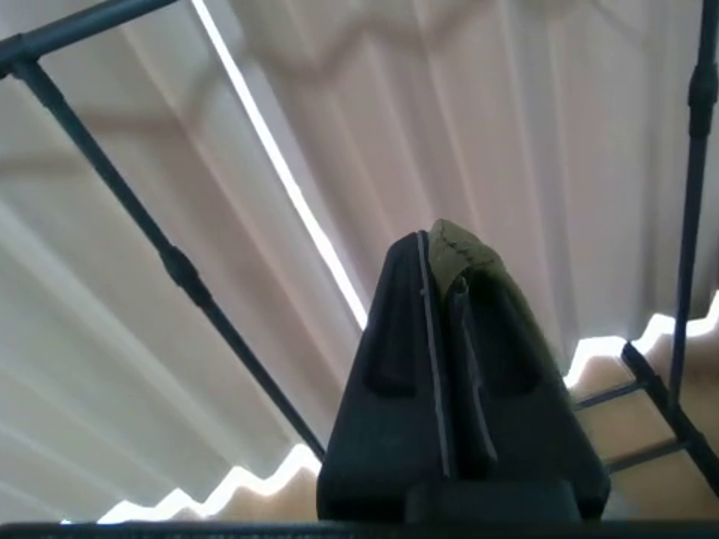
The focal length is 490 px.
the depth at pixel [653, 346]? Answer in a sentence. Relative to the camera, pixel [653, 346] sits at a depth of 120.4 centimetres.
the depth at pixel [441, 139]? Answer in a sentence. Relative to the camera, pixel [441, 139] sits at a depth of 85.3 centimetres.
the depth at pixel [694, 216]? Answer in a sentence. Relative to the camera, pixel [694, 216] sits at a depth of 72.3 centimetres.
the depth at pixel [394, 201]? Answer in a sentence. Relative to the camera, pixel [394, 201] sits at a depth of 89.9 centimetres.
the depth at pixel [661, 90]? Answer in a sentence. Relative to the camera, pixel [661, 90] sits at a depth of 81.5 centimetres.
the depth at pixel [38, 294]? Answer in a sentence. Relative to the camera, pixel [38, 294] sits at a depth of 94.6 centimetres.
